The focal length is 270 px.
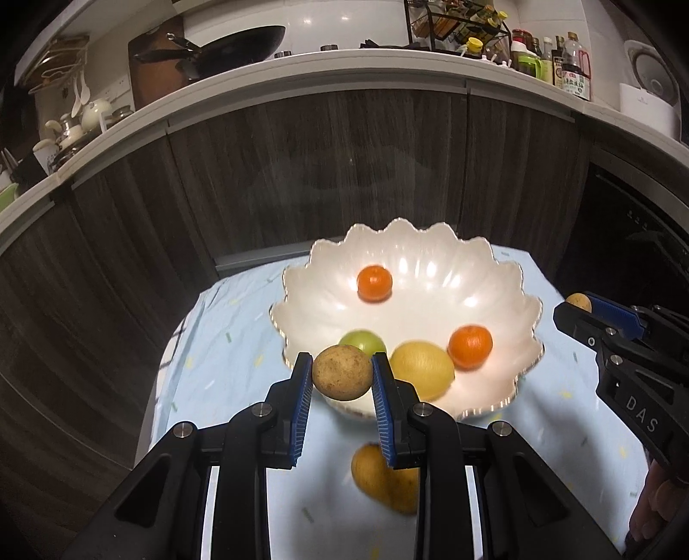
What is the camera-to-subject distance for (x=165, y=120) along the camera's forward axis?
1.101ft

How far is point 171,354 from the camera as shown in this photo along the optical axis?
0.30m

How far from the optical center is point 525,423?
0.621 ft

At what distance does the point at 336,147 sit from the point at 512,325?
40.4 centimetres

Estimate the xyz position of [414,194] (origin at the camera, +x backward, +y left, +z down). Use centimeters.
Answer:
(-50.7, -15.1, -20.3)

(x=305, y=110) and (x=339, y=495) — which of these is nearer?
(x=339, y=495)

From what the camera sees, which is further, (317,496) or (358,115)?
(358,115)

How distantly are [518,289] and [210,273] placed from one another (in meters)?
0.62

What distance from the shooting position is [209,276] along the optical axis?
58.7cm

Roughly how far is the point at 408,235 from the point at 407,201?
0.664ft

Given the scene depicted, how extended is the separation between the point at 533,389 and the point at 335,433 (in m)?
0.21

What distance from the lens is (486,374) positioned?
22.8 centimetres

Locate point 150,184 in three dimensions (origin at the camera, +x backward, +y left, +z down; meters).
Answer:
(-0.413, 0.399, -0.227)

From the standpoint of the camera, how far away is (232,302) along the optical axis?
0.36 meters

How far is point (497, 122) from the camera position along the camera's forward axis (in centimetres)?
39.4

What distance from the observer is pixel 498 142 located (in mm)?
423

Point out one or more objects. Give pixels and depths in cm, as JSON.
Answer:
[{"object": "scalloped white bowl", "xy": [495, 276], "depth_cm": 28.8}, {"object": "round tan fruit", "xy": [342, 373], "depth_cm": 10.5}, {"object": "tablecloth", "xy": [215, 370], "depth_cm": 27.6}]

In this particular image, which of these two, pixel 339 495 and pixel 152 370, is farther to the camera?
pixel 152 370
